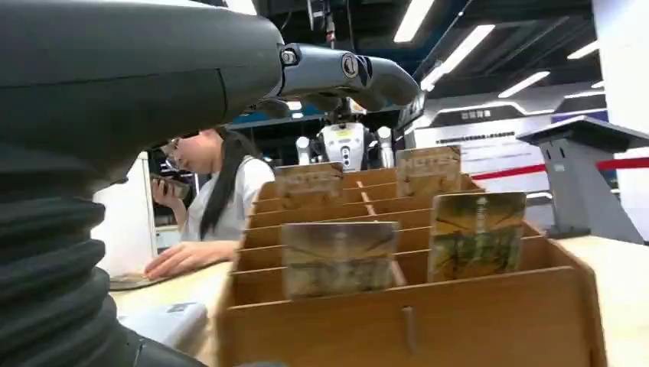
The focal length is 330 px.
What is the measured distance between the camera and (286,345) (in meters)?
0.179

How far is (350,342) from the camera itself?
0.179 metres

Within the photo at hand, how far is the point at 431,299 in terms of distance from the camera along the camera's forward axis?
179 millimetres

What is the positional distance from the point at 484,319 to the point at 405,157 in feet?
0.455

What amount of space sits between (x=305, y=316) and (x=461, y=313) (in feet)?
0.281

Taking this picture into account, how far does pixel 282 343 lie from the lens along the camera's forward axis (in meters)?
0.179

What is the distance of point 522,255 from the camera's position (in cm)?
20.6

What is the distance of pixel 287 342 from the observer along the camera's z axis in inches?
7.03

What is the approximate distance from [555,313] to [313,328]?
13.4 centimetres

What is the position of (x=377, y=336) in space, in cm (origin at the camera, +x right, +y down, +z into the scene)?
(2.6, 8.3, 17.9)

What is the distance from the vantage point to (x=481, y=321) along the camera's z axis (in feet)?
0.588

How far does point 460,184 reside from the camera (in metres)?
0.284

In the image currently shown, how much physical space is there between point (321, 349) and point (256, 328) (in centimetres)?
3.7

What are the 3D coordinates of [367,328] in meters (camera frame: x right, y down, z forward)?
(0.021, 0.078, 0.179)

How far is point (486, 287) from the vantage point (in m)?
0.179

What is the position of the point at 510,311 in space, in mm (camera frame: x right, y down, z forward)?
(100, 70, 179)

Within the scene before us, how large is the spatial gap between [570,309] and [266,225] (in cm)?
21.0

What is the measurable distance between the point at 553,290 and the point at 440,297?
64mm
